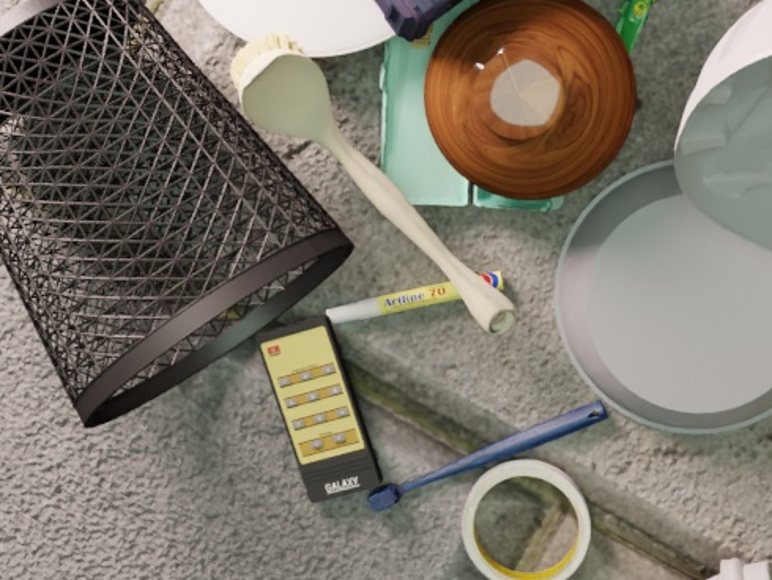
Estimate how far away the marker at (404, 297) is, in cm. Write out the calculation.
Opposite edges: (327, 317), (503, 279)
True size across the line of sight ≈ 13.2 cm
Size in the image = √((503 − 327)² + (317 − 279)²) = 180 px
Focal length ≈ 1450 px
Distance from the camera = focal length × true size / size in the image = 1450 × 13.2 / 180 = 106.3 cm
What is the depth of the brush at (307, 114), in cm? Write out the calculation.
Opposite edges: (239, 49), (513, 324)
True size across the line of sight ≈ 27.1 cm
Size in the image = √((513 − 239)² + (324 − 49)²) = 388 px
Distance from the camera = focal length × true size / size in the image = 1450 × 27.1 / 388 = 101.3 cm
